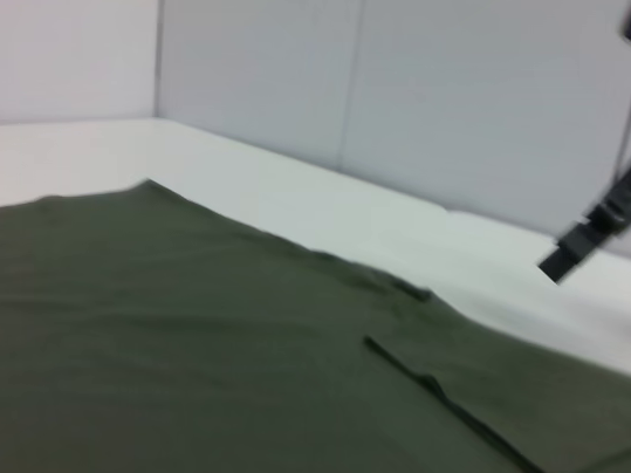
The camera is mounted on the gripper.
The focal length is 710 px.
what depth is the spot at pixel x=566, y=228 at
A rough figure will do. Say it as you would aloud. ninety centimetres
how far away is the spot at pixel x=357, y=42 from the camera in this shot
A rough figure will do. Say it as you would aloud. one hundred two centimetres
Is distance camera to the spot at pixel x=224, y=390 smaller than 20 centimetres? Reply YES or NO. NO
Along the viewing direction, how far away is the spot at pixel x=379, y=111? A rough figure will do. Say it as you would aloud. one hundred two centimetres
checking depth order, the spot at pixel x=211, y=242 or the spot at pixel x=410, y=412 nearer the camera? the spot at pixel x=410, y=412
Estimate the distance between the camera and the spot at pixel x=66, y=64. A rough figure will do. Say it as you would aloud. one hundred seven centimetres
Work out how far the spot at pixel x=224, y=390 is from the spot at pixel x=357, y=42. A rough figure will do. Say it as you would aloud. sixty-nine centimetres
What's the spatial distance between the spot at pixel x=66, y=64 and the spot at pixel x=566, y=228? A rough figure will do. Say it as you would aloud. seventy-five centimetres
